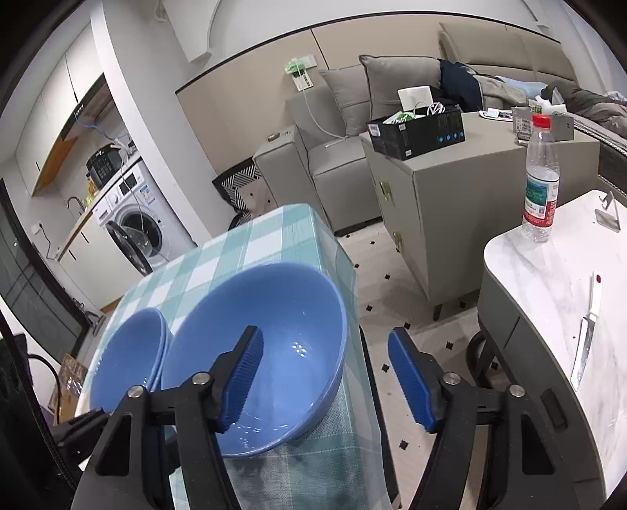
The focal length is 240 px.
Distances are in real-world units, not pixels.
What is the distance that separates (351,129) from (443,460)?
1463 millimetres

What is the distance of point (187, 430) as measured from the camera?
4.9 cm

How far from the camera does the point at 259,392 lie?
20.1cm

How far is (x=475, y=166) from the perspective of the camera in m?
0.34

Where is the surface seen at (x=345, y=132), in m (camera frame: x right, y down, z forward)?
(0.128, -0.870, 1.330)

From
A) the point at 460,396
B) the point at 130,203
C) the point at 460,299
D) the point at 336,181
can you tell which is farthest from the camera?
the point at 130,203

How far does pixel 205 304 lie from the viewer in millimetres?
217

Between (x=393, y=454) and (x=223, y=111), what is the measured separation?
6.520 ft

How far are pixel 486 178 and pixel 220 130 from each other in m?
1.69

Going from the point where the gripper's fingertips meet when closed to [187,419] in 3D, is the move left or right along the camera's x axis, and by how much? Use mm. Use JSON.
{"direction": "left", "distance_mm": 42}

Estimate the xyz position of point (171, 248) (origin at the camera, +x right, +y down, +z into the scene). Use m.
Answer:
(-0.986, -0.149, 1.311)

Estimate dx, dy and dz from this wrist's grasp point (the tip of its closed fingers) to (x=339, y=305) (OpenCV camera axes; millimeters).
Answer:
(8, -15, 24)

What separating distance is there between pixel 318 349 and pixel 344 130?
1474 mm

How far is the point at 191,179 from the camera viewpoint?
1.26m

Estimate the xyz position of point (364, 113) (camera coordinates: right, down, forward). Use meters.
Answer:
(0.221, -0.883, 1.121)

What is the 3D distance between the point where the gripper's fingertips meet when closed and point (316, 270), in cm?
6.8

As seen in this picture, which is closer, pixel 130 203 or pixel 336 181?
pixel 336 181

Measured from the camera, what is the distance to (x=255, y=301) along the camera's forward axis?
9.03 inches

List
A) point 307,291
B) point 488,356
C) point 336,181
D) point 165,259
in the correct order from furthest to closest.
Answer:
point 165,259, point 336,181, point 488,356, point 307,291

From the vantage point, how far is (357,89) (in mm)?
1040

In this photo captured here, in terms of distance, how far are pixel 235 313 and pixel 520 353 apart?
413 millimetres

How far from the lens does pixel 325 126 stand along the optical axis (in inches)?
52.06

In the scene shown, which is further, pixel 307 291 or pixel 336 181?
pixel 336 181

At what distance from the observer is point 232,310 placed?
0.743 ft

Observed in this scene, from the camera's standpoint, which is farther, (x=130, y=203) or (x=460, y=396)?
(x=130, y=203)

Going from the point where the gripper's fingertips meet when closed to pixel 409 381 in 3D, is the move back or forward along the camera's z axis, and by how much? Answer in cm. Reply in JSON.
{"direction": "back", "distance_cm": 4.6}

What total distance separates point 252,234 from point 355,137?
102.2 centimetres
